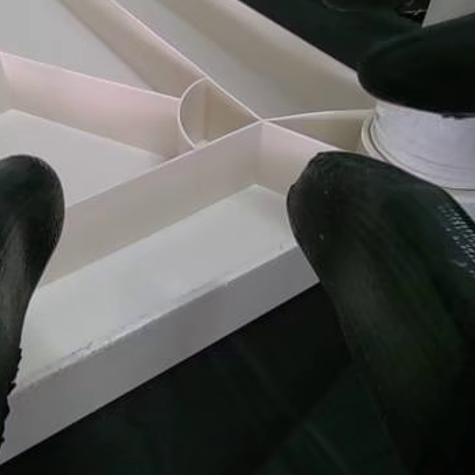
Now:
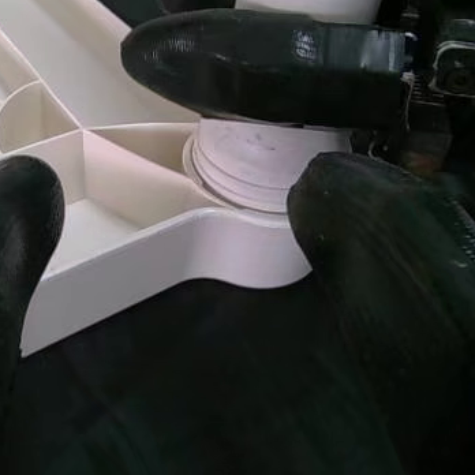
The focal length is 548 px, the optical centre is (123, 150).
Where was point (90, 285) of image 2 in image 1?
[304, 266]
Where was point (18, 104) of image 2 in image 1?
[190, 101]
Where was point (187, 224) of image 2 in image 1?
hidden
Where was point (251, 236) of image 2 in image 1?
hidden
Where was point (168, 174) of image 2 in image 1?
hidden
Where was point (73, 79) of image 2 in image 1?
[213, 72]
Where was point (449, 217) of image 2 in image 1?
on the gripper
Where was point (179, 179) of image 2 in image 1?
hidden
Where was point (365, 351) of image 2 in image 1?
on the gripper
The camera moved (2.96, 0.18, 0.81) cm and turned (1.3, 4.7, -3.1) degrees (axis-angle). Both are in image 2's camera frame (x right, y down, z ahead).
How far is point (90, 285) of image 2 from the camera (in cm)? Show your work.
Match in image 1: (304, 266)
Lens distortion: small
With the camera's turn undone = (304, 266) rotated by (-1.3, -4.7, 3.1) degrees = (249, 285)
Disparity in x = 249 − 90 = 159 px
Pixels from centre = 249 − 123 = 126 px
Depth = (focal length × move right − pixels from centre × move ahead) ÷ disparity = (548 × 2.96 − 126 × 0.81) ÷ 159 = (1622.08 − 102.06) ÷ 159 = 1520.02 ÷ 159 = 9.6 cm
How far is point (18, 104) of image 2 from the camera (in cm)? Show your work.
Match in image 1: (190, 101)
Lens distortion: small
With the camera's turn undone = (190, 101) rotated by (-1.3, -4.7, 3.1) degrees = (147, 116)
Disparity in x = 147 − 18 = 129 px
Pixels from centre = 147 − 123 = 24 px
Depth = (focal length × move right − pixels from centre × move ahead) ÷ disparity = (548 × 2.96 − 24 × 0.81) ÷ 129 = (1622.08 − 19.44) ÷ 129 = 1602.64 ÷ 129 = 12.4 cm
